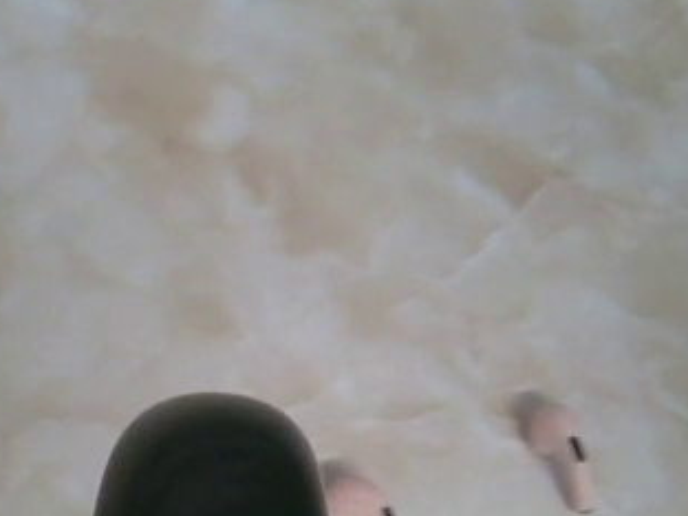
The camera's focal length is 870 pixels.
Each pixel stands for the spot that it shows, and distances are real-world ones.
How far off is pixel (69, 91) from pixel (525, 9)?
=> Roughly 19 centimeters
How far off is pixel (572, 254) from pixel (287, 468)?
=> Roughly 26 centimeters
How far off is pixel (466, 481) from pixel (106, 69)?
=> Roughly 16 centimeters
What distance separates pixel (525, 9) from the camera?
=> Roughly 36 centimeters
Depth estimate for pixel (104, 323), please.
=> Roughly 22 centimeters
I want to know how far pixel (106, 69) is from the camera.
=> Roughly 26 centimeters
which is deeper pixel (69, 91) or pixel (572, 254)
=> Pixel (572, 254)
